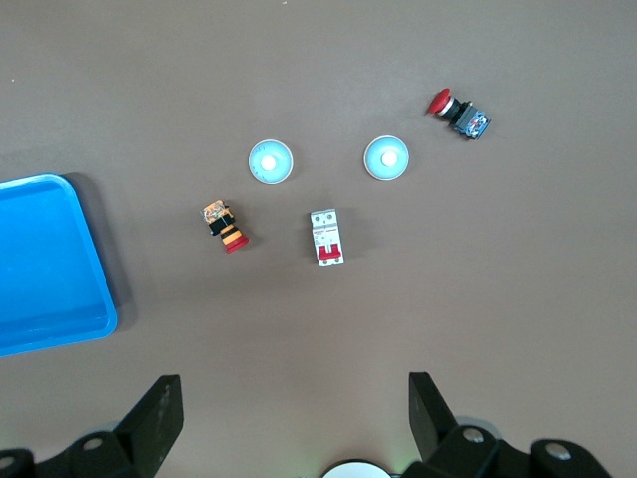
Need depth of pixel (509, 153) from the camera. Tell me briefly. Its depth is about 55.9 cm.
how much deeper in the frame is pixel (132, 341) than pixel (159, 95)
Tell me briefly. By about 9.6 cm.
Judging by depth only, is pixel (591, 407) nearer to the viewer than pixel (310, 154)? nope
